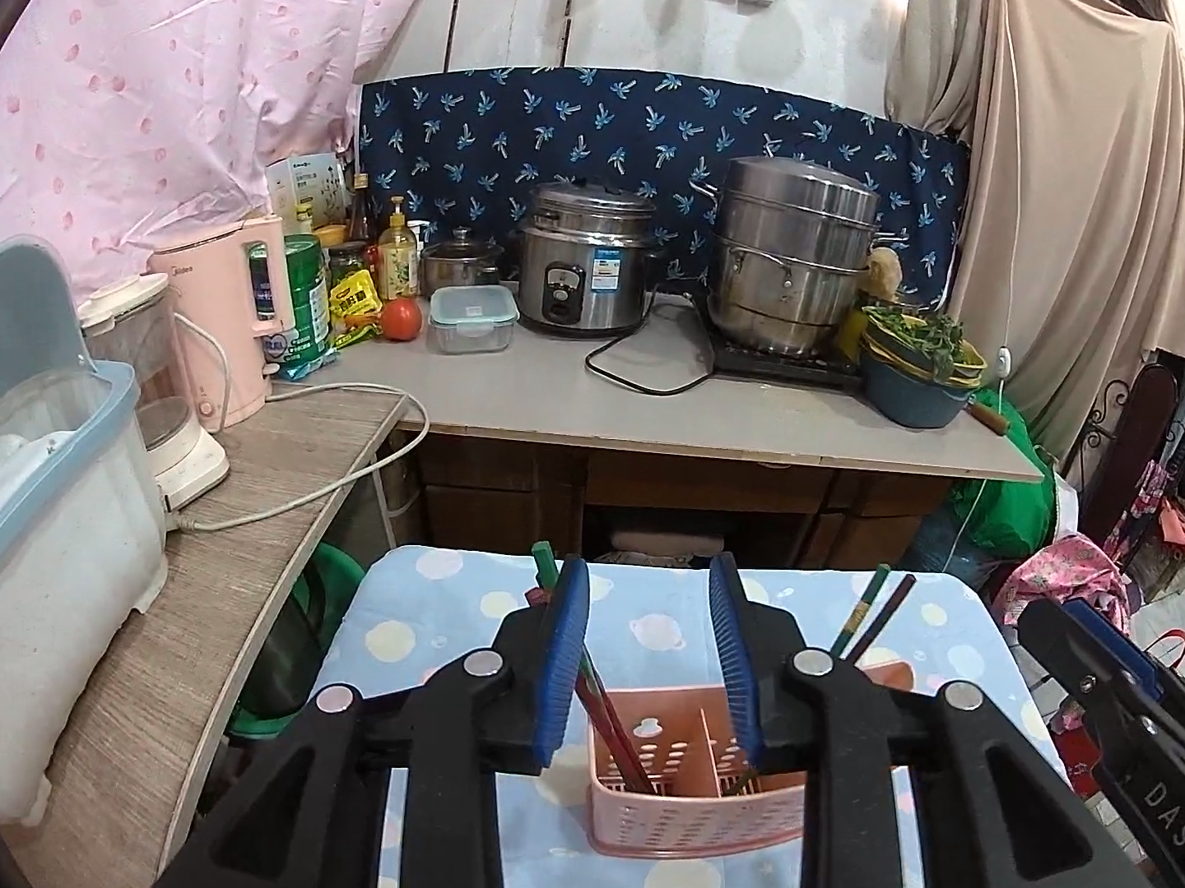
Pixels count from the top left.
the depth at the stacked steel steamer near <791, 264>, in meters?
Roughly 0.737 meters
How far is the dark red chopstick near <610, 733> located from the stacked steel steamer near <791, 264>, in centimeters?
Roughly 70.7 centimeters
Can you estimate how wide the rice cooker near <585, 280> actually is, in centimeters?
Roughly 22.7 centimeters
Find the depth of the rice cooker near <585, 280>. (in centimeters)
Roughly 82.1 centimeters
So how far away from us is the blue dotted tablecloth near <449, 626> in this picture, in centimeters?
Roughly 40.3 centimeters
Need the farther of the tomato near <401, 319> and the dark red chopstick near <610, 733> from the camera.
The tomato
